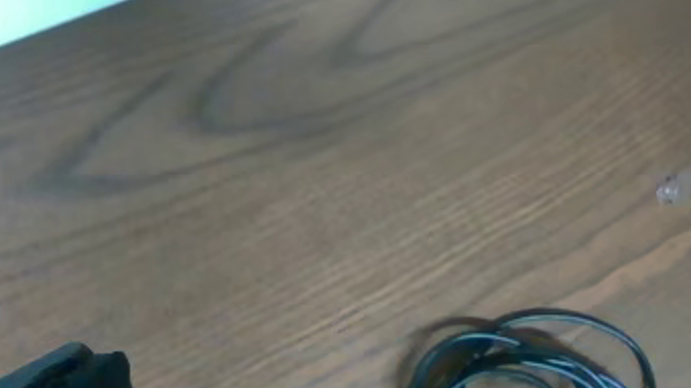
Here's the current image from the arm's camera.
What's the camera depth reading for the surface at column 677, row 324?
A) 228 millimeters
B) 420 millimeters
B) 420 millimeters
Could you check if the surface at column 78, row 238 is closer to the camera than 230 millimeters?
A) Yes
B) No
B) No
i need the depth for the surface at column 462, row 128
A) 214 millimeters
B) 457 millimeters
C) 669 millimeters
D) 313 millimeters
B) 457 millimeters
